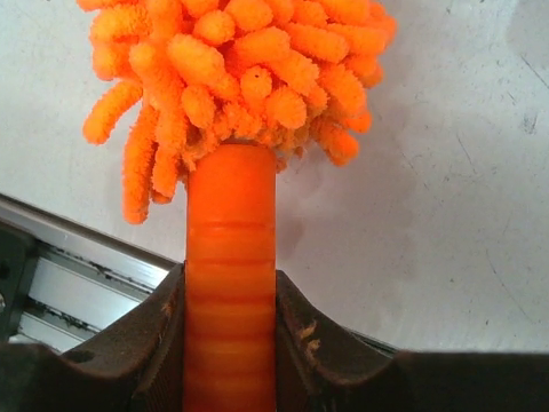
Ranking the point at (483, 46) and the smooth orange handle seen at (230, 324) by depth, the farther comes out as the point at (483, 46).
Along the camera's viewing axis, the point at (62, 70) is 21.7 cm out.
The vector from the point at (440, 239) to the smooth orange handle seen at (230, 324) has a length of 11.4 cm.
